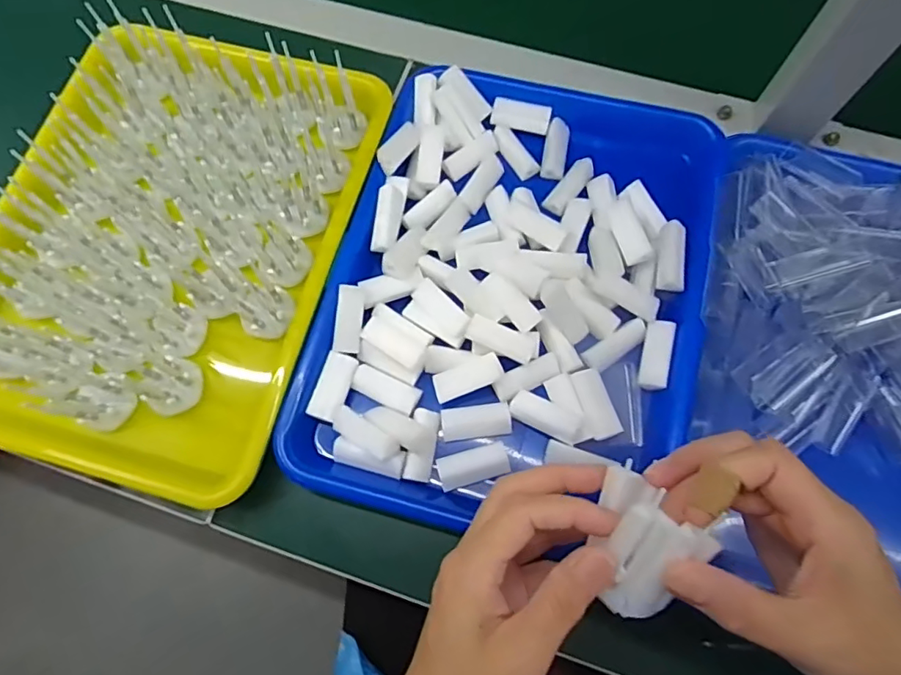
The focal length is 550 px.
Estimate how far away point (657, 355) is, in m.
0.359
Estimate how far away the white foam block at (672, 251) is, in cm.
38.3
